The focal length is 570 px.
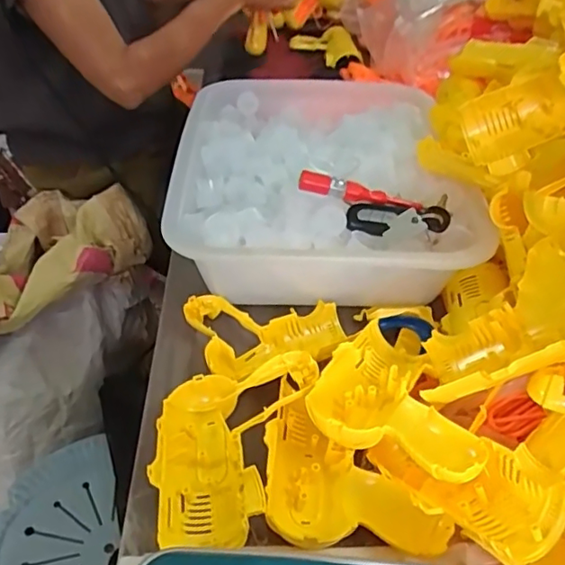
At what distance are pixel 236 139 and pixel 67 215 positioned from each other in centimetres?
36.4

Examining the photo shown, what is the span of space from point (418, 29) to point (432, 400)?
0.633 meters

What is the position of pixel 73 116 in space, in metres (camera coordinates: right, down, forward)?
(-0.302, -0.239, 0.829)

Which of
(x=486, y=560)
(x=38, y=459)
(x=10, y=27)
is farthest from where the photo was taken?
(x=38, y=459)

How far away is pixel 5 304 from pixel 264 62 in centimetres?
60.5

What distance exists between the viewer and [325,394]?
41.9 cm

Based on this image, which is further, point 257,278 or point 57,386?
point 57,386

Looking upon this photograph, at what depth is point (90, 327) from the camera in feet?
2.637

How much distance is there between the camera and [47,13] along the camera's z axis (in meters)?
0.709

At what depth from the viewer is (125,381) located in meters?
0.785

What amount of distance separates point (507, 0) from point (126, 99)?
625 millimetres

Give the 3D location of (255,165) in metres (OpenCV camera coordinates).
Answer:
(-0.029, -0.124, 0.606)

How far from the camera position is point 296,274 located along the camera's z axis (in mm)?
506

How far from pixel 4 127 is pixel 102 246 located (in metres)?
0.313

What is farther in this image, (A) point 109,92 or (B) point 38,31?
(A) point 109,92

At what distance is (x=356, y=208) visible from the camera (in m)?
0.519

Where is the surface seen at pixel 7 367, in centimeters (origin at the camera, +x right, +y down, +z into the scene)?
(-35.8, 11.1, 74.8)

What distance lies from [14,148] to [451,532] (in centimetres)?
87.8

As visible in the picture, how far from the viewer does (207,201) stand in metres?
0.571

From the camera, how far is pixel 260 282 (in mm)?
521

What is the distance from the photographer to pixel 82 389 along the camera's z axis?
79.0cm

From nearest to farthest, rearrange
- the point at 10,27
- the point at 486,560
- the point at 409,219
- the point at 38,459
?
the point at 486,560 → the point at 409,219 → the point at 10,27 → the point at 38,459
